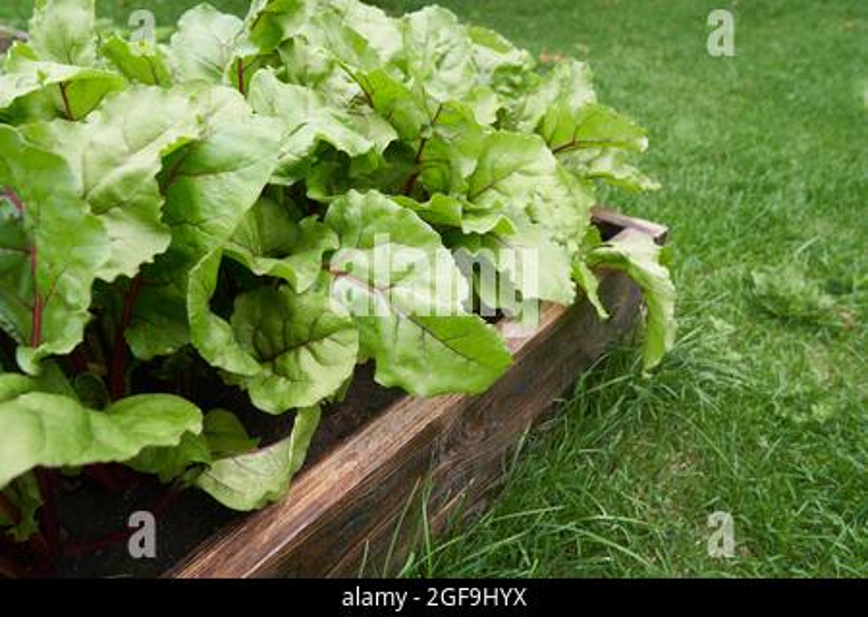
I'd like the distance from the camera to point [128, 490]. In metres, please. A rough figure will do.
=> 1.4 meters
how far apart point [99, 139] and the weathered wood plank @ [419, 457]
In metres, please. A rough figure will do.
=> 0.5 meters
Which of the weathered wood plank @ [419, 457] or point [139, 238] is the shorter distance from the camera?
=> point [139, 238]
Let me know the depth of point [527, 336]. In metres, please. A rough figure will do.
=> 1.6 meters
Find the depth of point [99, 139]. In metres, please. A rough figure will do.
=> 1.2 meters
